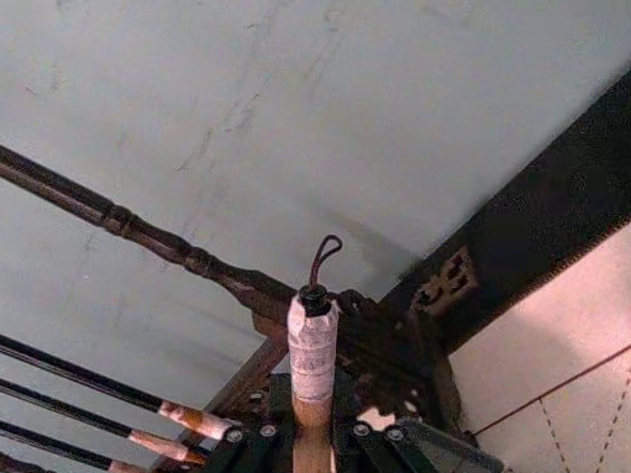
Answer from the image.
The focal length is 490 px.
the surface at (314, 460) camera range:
15.8 cm
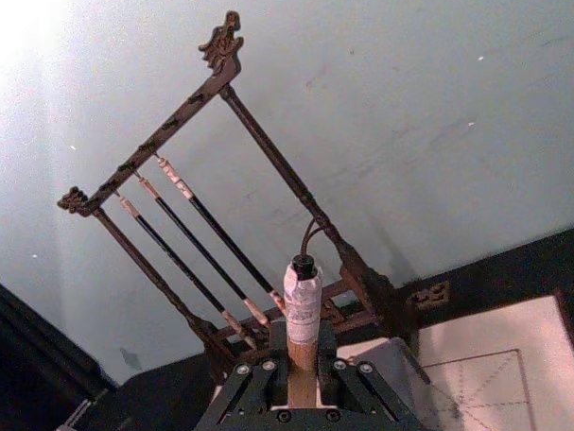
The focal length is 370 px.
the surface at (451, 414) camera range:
31.1 cm
